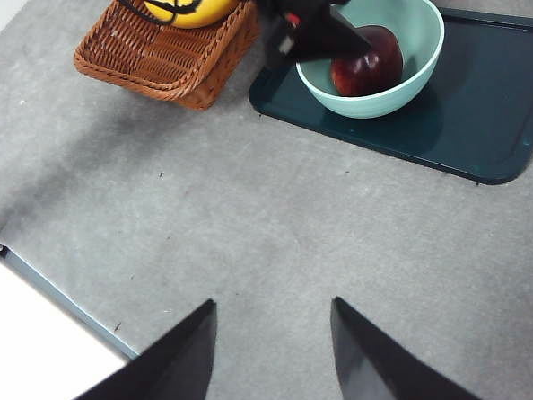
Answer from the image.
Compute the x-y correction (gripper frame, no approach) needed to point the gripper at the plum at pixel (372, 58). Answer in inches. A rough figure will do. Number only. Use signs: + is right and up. 3, 3
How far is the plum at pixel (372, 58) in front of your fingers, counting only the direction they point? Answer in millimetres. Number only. 245
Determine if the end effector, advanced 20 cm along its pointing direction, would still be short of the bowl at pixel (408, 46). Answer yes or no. Yes
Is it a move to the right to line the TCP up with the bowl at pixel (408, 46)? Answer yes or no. Yes
